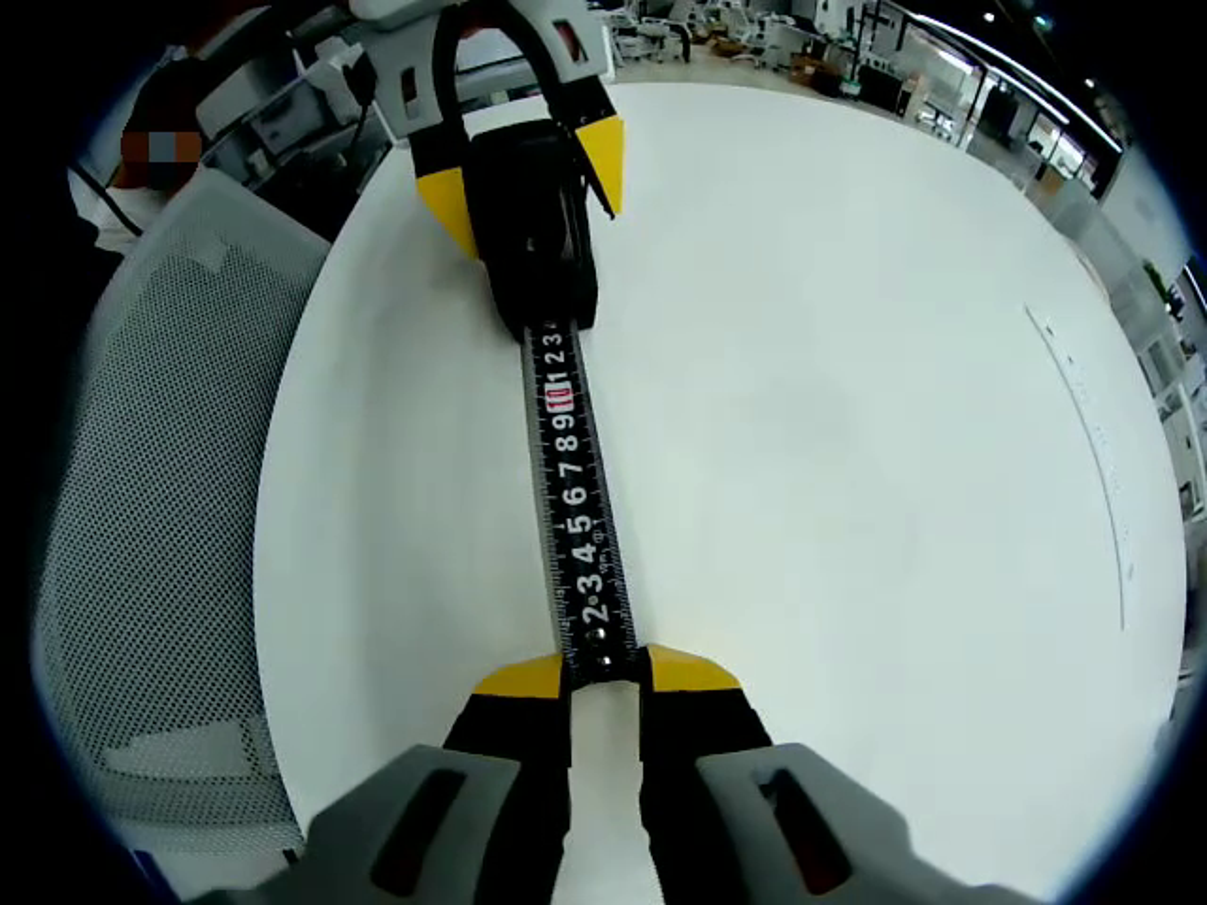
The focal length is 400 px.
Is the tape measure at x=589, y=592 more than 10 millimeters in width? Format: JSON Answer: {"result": true}
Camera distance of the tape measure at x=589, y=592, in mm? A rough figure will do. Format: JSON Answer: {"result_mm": 122}
